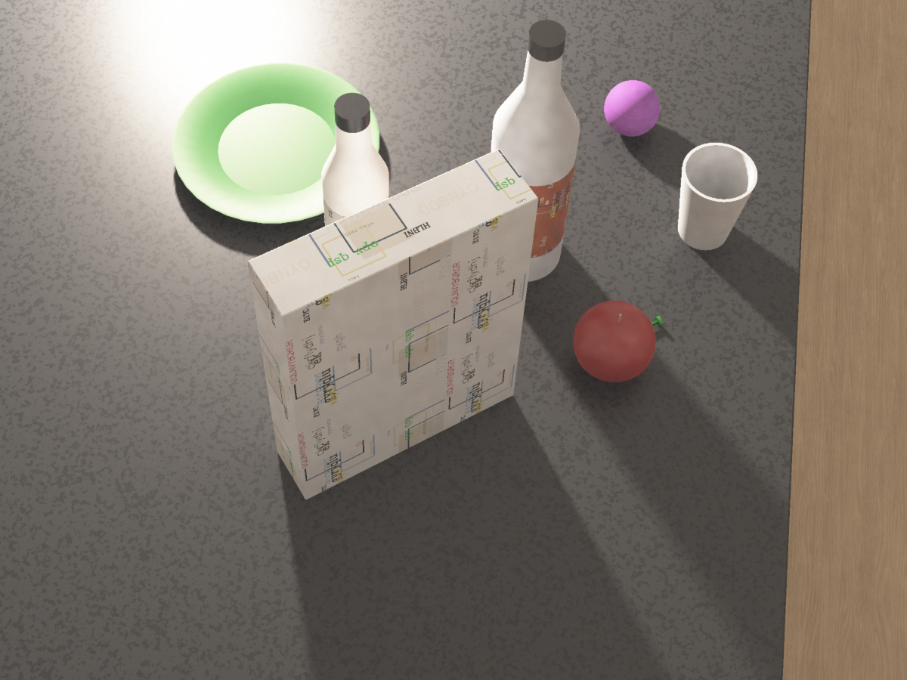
Tell me the distance from the viewpoint to the bottle at (542, 140).
4.1 ft

How far is the cup at (716, 181) from me, looking through this camera?
4.7 ft

How far into the scene is the plate at (261, 140), counting from the camera?
4.9 ft

Distance of the box at (394, 320) from the lens?
3.7 ft

